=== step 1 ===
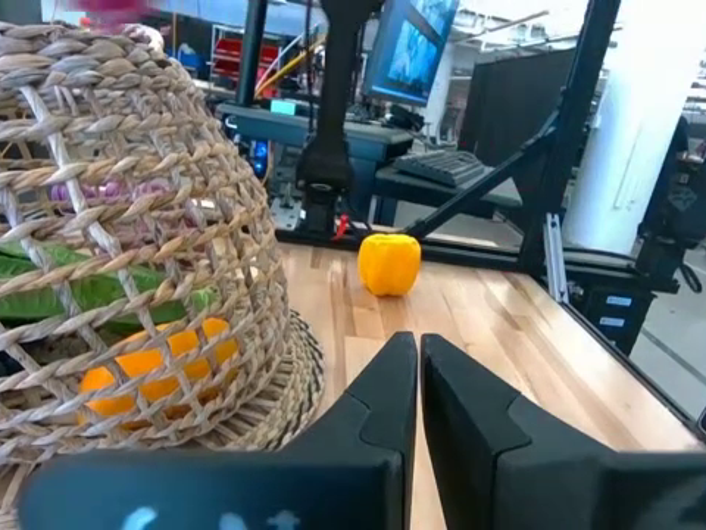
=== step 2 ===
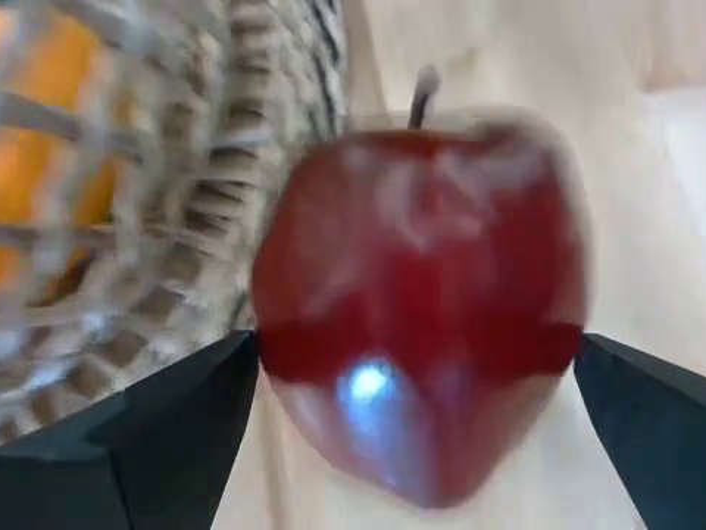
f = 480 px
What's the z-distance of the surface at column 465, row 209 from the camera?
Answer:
8.8 cm
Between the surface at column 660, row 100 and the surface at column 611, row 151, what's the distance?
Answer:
2.7 cm
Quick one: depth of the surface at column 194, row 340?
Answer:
16.1 cm
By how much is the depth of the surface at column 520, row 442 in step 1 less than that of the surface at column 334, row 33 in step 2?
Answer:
14.1 cm
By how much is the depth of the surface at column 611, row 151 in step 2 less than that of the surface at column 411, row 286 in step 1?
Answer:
35.5 cm
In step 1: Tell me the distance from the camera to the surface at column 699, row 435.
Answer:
35.2 cm
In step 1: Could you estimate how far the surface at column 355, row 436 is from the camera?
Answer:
6.0 cm
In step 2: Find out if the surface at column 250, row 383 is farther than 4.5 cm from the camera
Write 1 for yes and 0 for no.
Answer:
1
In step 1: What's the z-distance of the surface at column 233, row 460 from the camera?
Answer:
3.5 cm
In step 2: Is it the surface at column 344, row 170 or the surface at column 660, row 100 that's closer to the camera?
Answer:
The surface at column 344, row 170
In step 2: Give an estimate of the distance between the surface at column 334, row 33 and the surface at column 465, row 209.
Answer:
14.3 cm
